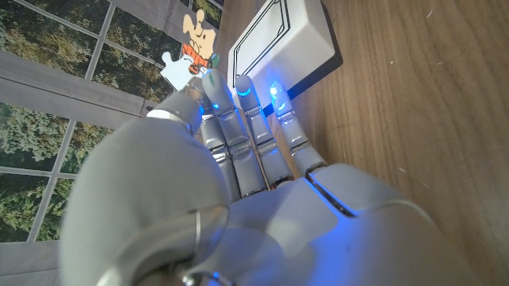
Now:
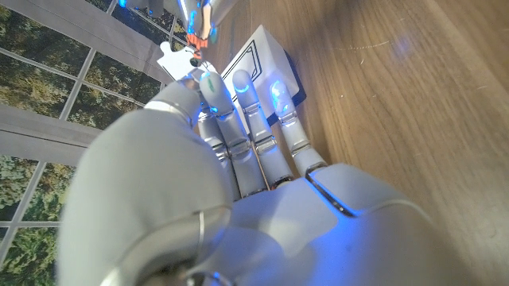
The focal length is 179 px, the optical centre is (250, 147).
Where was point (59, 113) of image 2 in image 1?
[84, 72]
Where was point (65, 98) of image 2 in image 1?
[89, 57]
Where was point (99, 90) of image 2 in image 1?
[120, 50]
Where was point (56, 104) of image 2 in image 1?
[80, 63]
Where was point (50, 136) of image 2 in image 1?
[78, 95]
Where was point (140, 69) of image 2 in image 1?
[160, 28]
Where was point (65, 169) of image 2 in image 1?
[93, 128]
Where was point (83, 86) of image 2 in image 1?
[104, 45]
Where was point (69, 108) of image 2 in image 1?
[93, 68]
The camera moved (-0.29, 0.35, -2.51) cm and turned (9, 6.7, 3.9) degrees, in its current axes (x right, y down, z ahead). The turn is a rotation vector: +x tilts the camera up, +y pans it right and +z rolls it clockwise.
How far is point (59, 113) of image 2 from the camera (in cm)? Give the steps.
Same point in image 1: (84, 72)
Lens distortion: small, but non-square pixels can throw off triangulation
Depth by eye: about 42.7 cm
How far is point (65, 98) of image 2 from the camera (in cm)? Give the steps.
Same point in image 1: (89, 57)
Lens distortion: small, but non-square pixels can throw off triangulation
Depth by eye: about 44.5 cm
